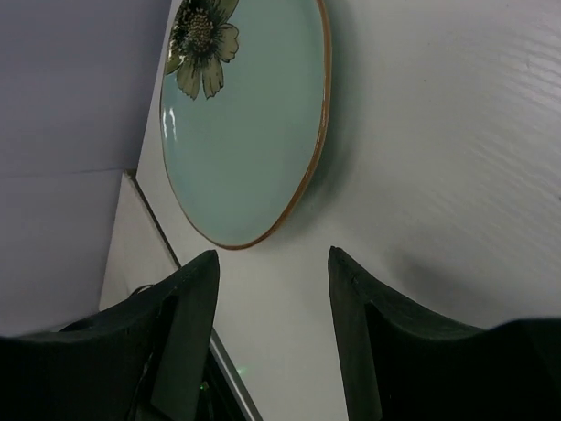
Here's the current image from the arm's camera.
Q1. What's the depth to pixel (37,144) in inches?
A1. about 15.6 inches

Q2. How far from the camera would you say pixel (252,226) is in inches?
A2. about 9.5 inches

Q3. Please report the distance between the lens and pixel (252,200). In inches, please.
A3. about 9.7 inches

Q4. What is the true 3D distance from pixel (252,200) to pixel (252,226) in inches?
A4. about 0.7 inches

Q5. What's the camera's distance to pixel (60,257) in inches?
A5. about 20.0 inches

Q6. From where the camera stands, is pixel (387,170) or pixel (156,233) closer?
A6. pixel (387,170)

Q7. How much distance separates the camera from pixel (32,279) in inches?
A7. about 19.9 inches

